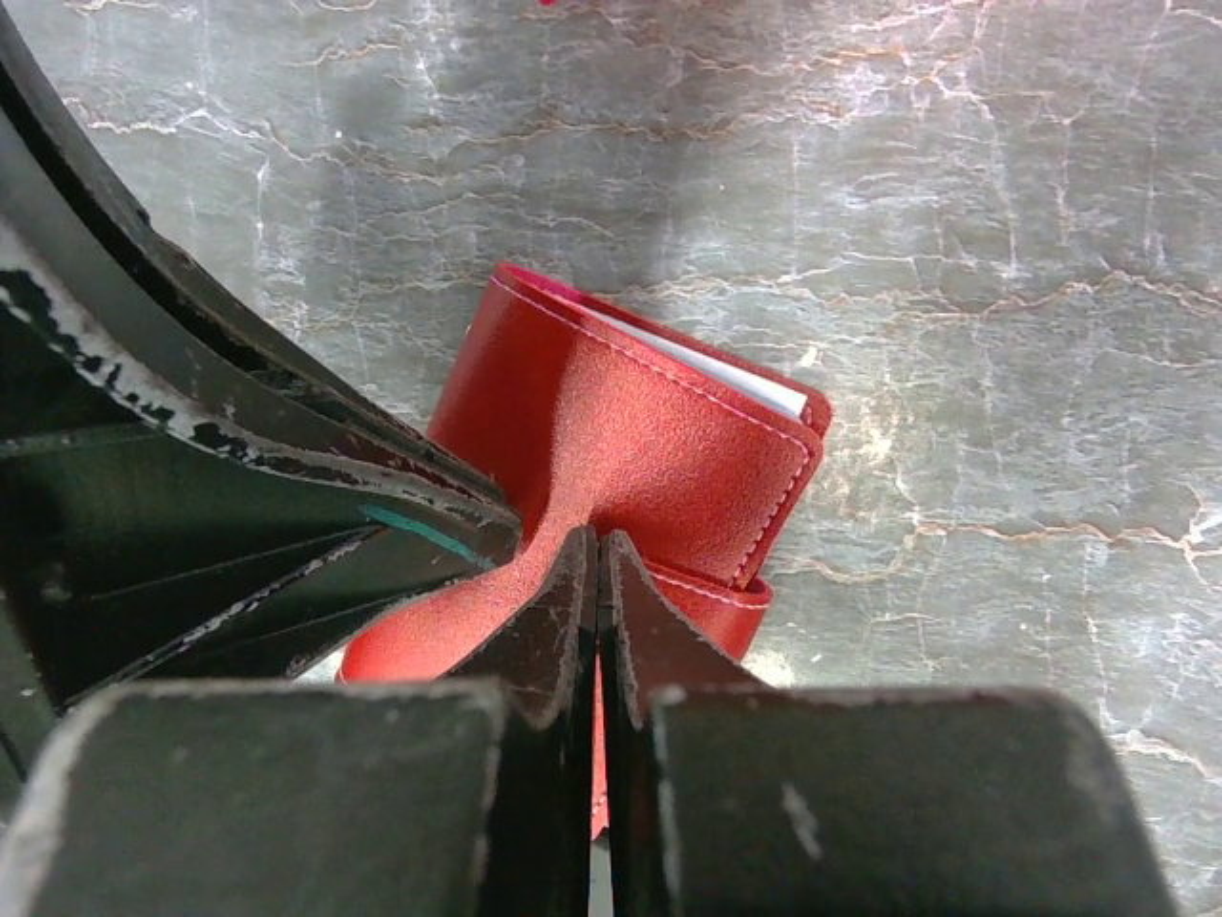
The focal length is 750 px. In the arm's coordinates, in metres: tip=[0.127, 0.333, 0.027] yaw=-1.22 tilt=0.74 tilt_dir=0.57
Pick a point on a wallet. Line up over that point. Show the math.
Wallet: pixel (608, 421)
Going straight down, the gripper lands at: (615, 523)
Error right in the image: about 0.001 m
Error up in the image: about 0.025 m
Image right, in the arm's axes = (cos(yaw), sin(yaw)) = (cos(-1.22), sin(-1.22)) = (0.344, -0.939)
Image up, in the arm's axes = (-sin(yaw), cos(yaw)) = (0.939, 0.344)
Move = error right * image right + error up * image up = 0.001 * (0.344, -0.939) + 0.025 * (0.939, 0.344) = (0.024, 0.008) m
New position = tip + move = (0.127, 0.333) + (0.024, 0.008) = (0.151, 0.341) m
Length of the move = sqrt(0.024^2 + 0.008^2) = 0.025 m
Lined up to begin with (within 0.02 m)? 0.025 >= 0.02, so no
